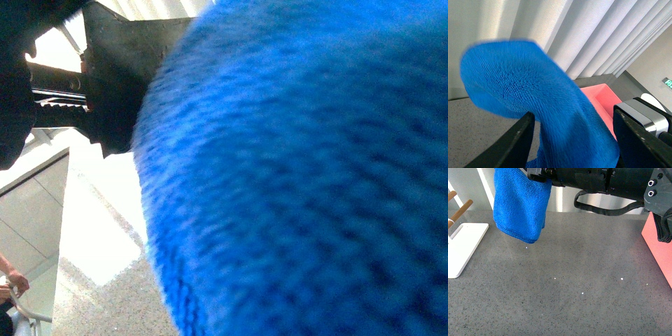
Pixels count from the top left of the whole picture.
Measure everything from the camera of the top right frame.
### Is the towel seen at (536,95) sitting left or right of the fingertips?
left

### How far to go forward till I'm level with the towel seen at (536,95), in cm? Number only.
0.9

